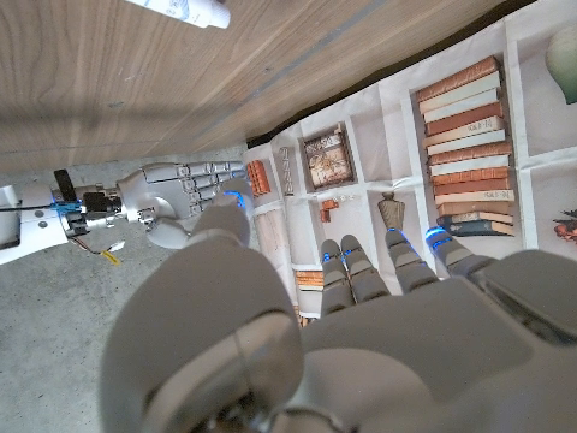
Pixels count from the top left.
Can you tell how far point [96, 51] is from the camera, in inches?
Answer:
Around 11.1 inches
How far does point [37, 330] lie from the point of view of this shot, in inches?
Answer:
Around 30.3 inches
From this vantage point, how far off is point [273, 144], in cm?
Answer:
Around 83.1 centimeters
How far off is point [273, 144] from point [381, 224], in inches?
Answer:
Around 16.0 inches
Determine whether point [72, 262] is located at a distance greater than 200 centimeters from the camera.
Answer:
No
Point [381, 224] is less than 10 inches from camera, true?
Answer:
No
